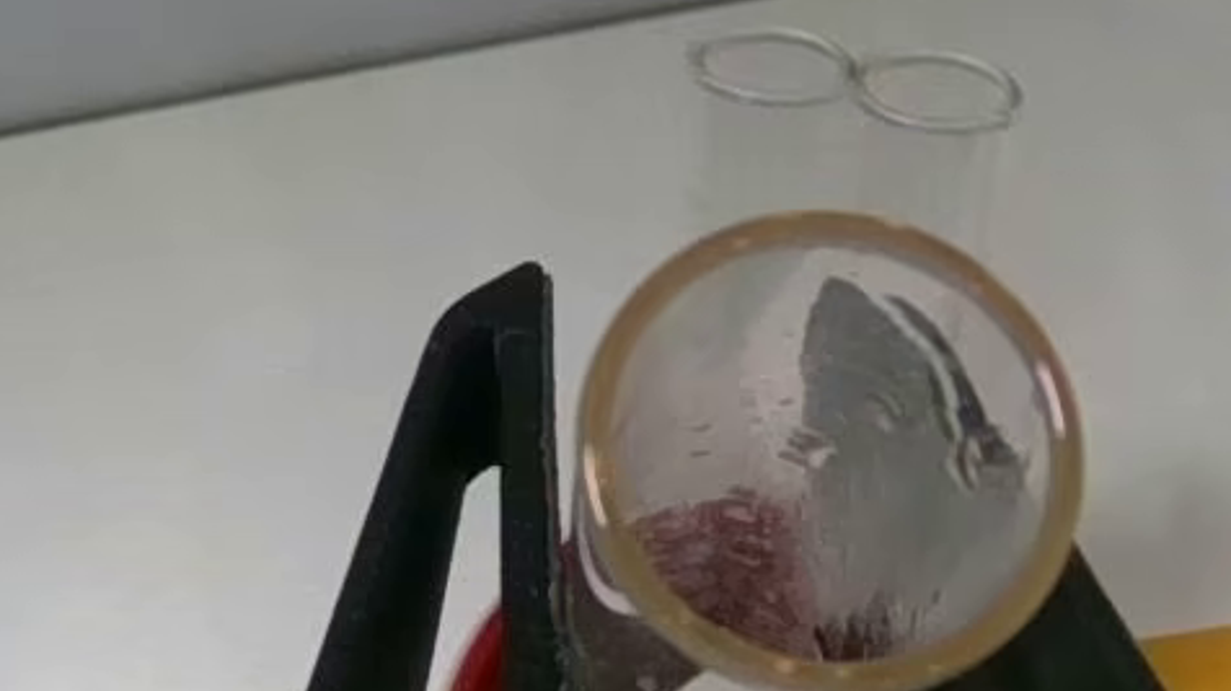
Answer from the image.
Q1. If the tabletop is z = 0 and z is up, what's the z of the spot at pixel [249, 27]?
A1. 2.2 centimetres

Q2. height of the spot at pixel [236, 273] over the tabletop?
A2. 0.0 centimetres

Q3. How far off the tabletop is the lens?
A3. 31.6 centimetres

